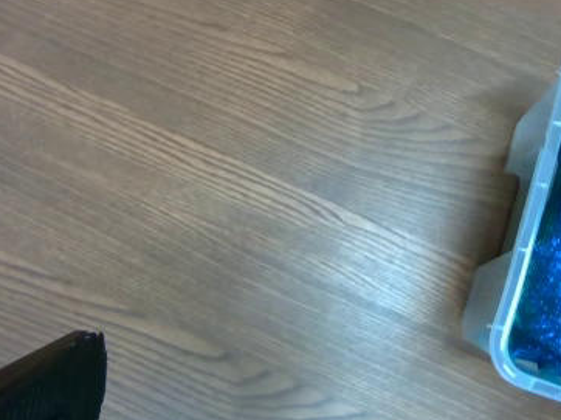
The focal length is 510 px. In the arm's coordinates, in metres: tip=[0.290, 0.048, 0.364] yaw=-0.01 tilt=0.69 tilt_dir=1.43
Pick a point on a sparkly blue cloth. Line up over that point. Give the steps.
Sparkly blue cloth: at (557, 329)
Where the gripper would land: (294, 315)
Gap right in the image ~ 0.183 m
Gap up in the image ~ -0.005 m
Image right, in the arm's axes = (cos(yaw), sin(yaw)) = (cos(-0.01), sin(-0.01)) = (1.000, -0.010)
Image up, in the arm's axes = (-sin(yaw), cos(yaw)) = (0.010, 1.000)
Move = gap right * image right + gap up * image up = 0.183 * (1.000, -0.010) + (-0.005) * (0.010, 1.000) = (0.183, -0.007) m
New position = tip + move = (0.290, 0.048) + (0.183, -0.007) = (0.473, 0.041) m
Length of the move = sqrt(0.183**2 + (-0.007)**2) = 0.183 m
Lined up before the move (within 0.02 m)? 0.183 >= 0.02, so no
